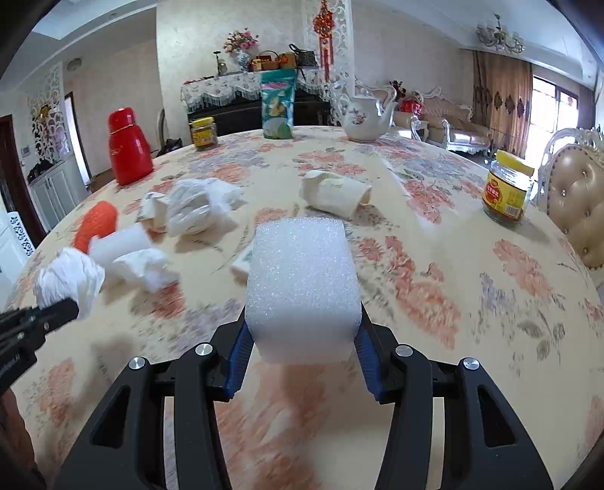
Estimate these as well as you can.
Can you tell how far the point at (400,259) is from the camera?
Somewhere near 22.7 cm.
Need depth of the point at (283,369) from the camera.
It's roughly 14.5 cm from the lens.
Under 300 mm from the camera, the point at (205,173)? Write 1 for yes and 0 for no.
0
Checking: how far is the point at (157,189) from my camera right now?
That's 44.4 cm.
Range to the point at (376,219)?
It's 28.9 cm away.
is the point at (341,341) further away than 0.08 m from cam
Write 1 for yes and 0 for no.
1
